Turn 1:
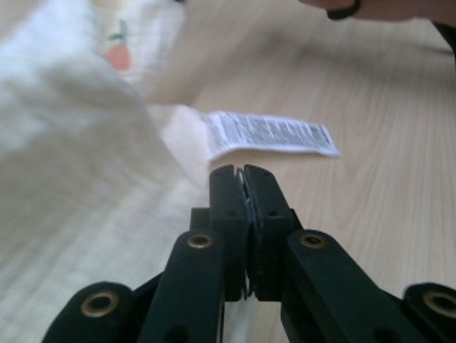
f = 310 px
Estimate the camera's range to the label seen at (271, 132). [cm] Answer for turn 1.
20.2 cm
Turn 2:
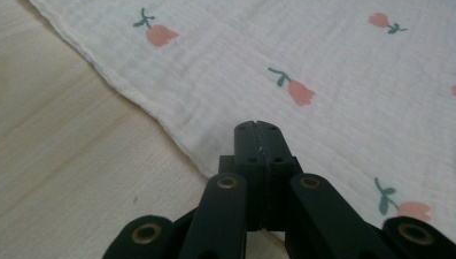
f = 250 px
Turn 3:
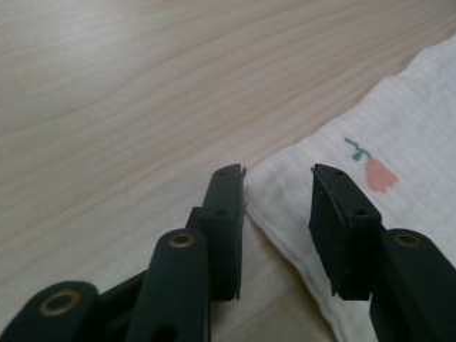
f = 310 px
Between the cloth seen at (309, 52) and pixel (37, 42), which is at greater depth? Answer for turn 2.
the cloth seen at (309, 52)
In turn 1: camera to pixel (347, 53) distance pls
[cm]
28.2 cm
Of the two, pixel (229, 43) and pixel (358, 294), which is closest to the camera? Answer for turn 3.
pixel (358, 294)
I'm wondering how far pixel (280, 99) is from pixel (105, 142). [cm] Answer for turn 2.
8.3 cm
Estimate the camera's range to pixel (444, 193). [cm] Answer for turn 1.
19.7 cm
